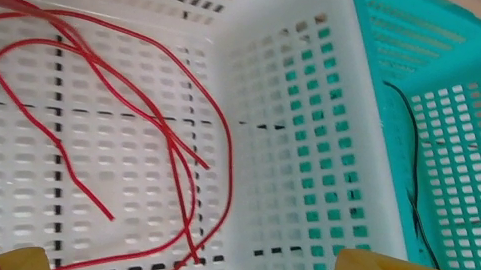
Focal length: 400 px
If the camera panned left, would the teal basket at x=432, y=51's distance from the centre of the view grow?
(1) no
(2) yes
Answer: 2
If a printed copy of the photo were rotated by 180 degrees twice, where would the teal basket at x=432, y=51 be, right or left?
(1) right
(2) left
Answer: 1
